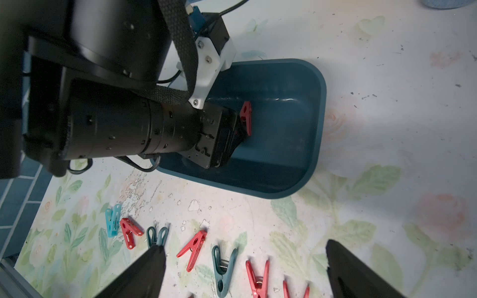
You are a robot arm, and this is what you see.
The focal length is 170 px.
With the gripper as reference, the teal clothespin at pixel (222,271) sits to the left.
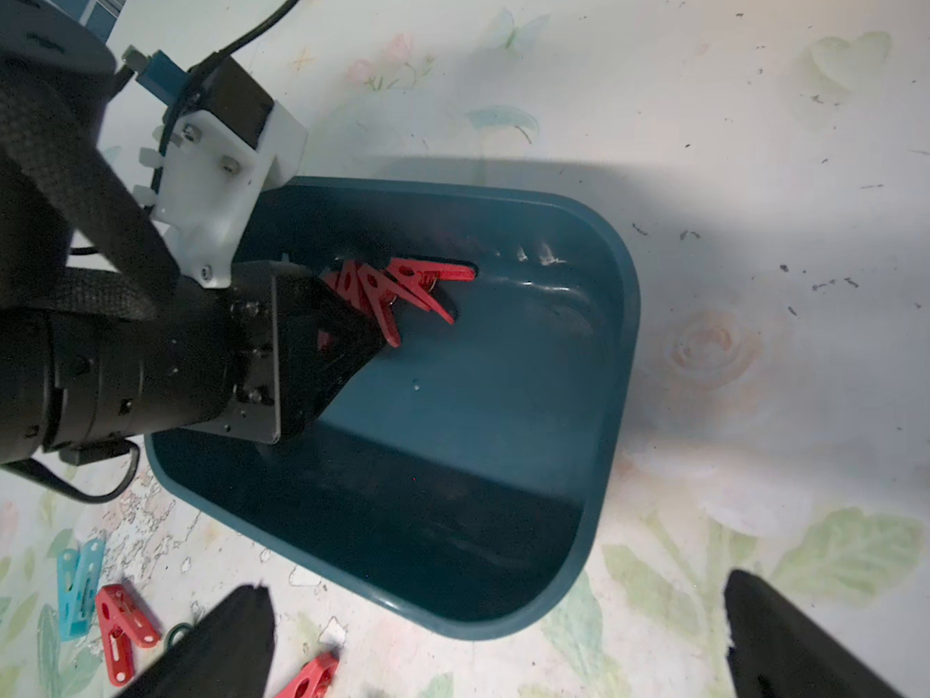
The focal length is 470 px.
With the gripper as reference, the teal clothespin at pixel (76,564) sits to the left.
